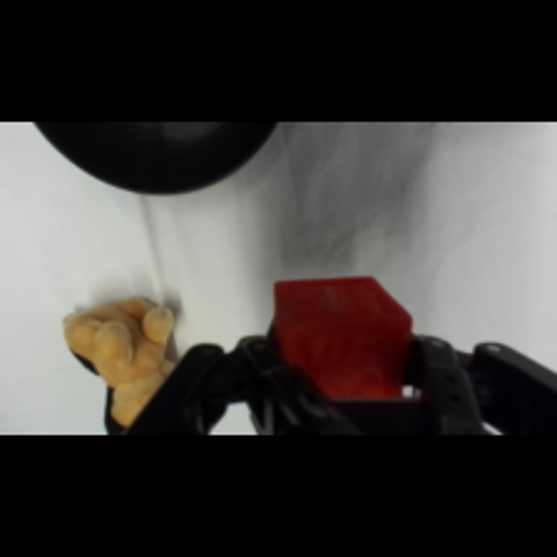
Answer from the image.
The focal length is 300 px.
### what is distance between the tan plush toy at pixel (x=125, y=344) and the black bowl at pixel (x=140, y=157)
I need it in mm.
approx 138 millimetres

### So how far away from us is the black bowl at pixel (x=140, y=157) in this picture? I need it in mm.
It's 219 millimetres away.

